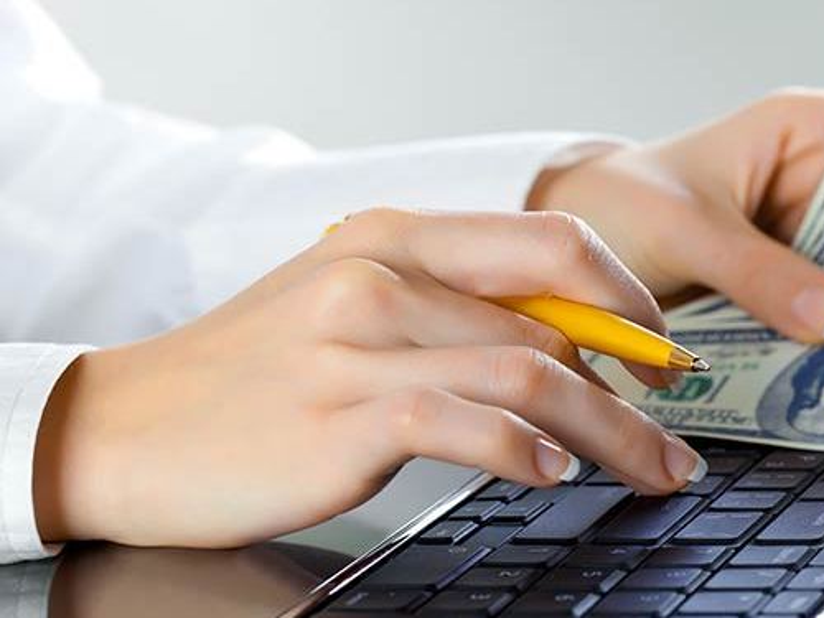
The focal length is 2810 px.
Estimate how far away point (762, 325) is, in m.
0.91
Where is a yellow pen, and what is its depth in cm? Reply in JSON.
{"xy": [600, 332], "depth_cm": 75.3}
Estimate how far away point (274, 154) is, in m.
1.10
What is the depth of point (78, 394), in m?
0.78
